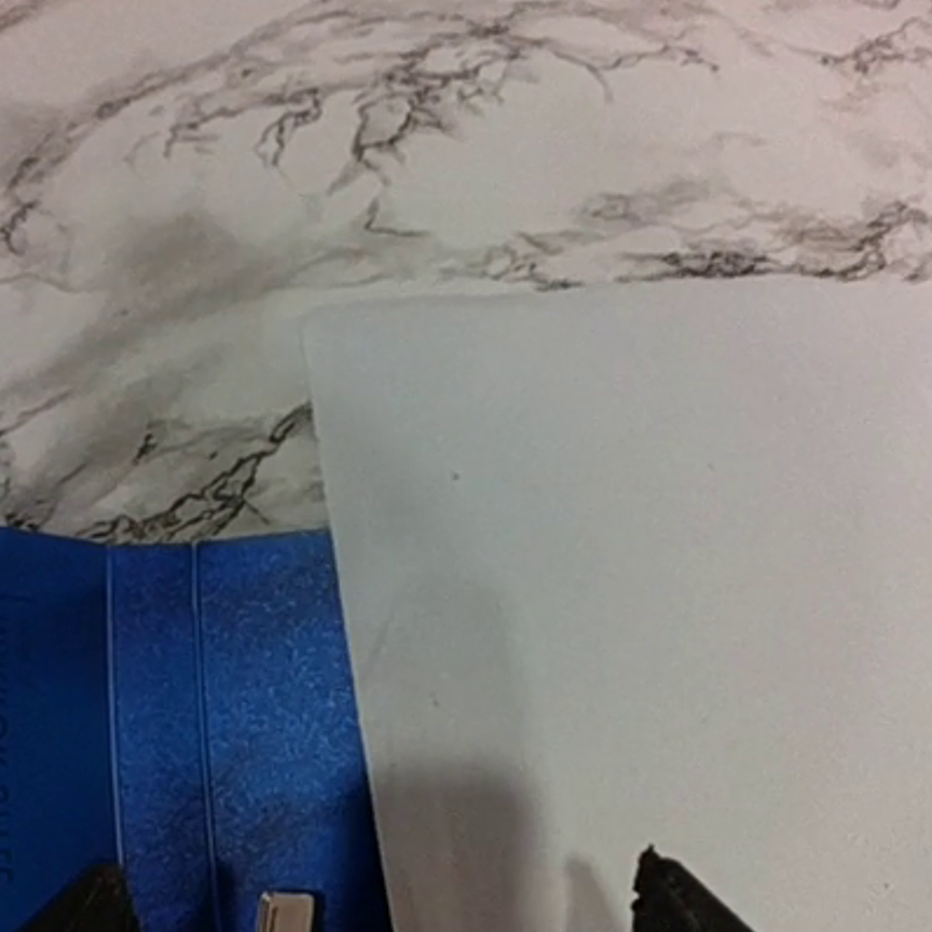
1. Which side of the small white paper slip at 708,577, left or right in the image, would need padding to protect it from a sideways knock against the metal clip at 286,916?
Left
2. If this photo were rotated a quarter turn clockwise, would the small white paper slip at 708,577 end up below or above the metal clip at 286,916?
Below
